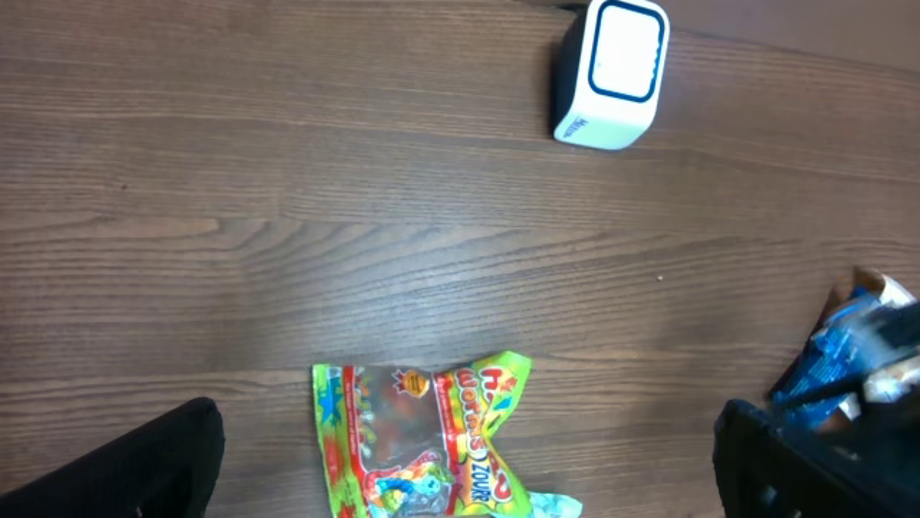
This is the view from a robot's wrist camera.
### How far do I need to slide sideways to line up with the packet near column 410, row 422 in meters? A rough figure will do.
left by 0.04 meters

### From the fingertips, how far forward (along the gripper axis) is the packet near column 410, row 422 in meters? A rough figure will do.
approximately 0.20 meters

